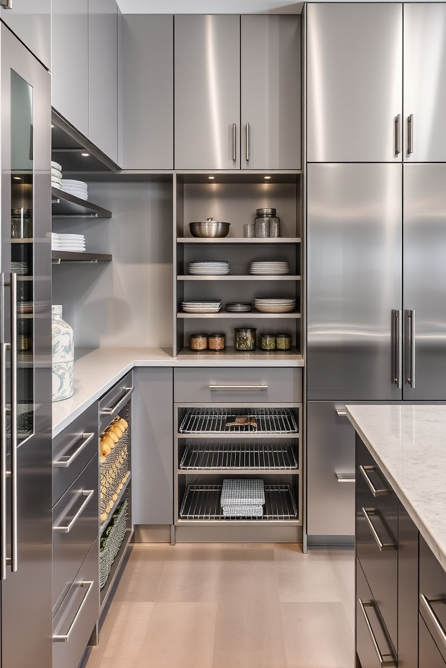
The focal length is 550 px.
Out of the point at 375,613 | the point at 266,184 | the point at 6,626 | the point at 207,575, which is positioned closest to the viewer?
the point at 6,626

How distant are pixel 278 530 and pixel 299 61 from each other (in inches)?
97.4

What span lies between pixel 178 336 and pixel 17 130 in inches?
77.2

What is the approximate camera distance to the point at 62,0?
179 cm

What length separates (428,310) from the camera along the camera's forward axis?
2735 millimetres

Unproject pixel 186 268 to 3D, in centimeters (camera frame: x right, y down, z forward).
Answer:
(-22, -39, 326)

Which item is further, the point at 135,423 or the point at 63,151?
the point at 135,423

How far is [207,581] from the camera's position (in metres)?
2.60

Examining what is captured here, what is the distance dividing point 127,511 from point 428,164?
2312 mm

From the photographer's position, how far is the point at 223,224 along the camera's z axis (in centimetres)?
301

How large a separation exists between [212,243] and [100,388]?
1.24 m

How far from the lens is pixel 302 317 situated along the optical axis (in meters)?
2.83

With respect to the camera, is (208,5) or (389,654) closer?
(389,654)

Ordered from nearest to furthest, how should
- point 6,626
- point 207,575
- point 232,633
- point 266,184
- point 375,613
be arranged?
1. point 6,626
2. point 375,613
3. point 232,633
4. point 207,575
5. point 266,184

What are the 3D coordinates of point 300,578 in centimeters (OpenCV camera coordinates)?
(36, 112, 261)

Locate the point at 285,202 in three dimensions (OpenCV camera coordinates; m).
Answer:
(0.38, -0.80, 3.25)

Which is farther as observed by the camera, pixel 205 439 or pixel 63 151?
pixel 205 439

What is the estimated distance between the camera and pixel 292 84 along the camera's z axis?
2.78 metres

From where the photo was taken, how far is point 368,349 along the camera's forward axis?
276 cm

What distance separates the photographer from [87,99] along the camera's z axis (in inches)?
85.8

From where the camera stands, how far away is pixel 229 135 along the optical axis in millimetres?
2819

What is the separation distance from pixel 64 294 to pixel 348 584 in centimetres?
220

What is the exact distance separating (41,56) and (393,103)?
1857 mm
